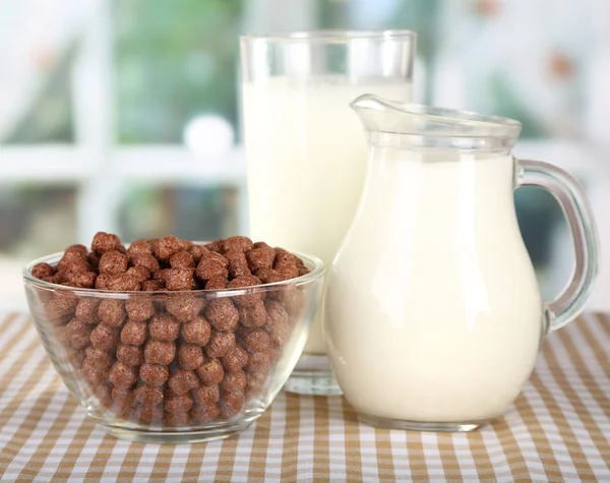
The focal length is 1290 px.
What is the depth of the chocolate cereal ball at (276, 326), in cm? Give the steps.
Endpoints: (278, 302), (277, 347)
Actual size ≈ 1.9 cm
Size in the image = sqrt((278 - 277)^2 + (347 - 302)^2) = 45 px
Distance = focal length * actual size / size in the image = 1290 * 1.9 / 45 = 54.5 cm
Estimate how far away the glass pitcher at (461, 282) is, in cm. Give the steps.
Endpoints: (461, 110), (461, 430)
Actual size ≈ 14.0 cm
Size in the image = 430 - 110 = 320 px
Distance = focal length * actual size / size in the image = 1290 * 14.0 / 320 = 56.4 cm
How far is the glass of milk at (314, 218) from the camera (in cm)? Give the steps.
Endpoints: (327, 31), (327, 394)
Actual size ≈ 18.1 cm
Size in the image = 394 - 31 = 363 px
Distance = focal length * actual size / size in the image = 1290 * 18.1 / 363 = 64.3 cm
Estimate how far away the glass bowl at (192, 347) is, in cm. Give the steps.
Endpoints: (22, 278), (323, 280)
Actual size ≈ 12.7 cm
Size in the image = sqrt((323 - 22)^2 + (280 - 278)^2) = 301 px
Distance = focal length * actual size / size in the image = 1290 * 12.7 / 301 = 54.4 cm
